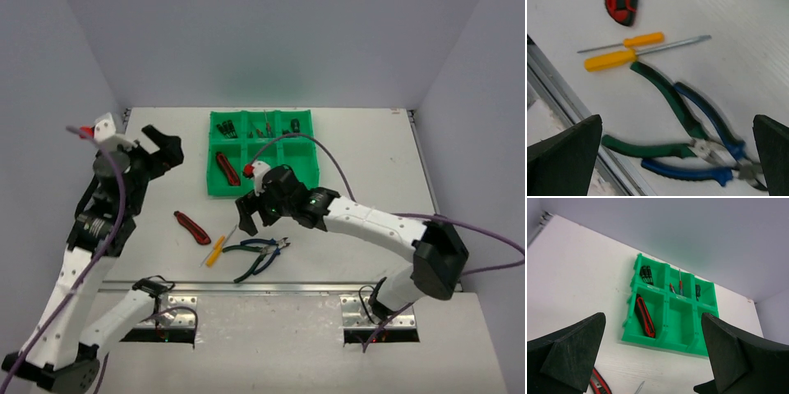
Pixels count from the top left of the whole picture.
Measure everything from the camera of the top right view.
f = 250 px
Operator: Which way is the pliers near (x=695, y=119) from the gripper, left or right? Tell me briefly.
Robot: The pliers near (x=695, y=119)? right.
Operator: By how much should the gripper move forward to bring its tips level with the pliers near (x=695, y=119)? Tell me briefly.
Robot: 8.0cm along the approach axis.
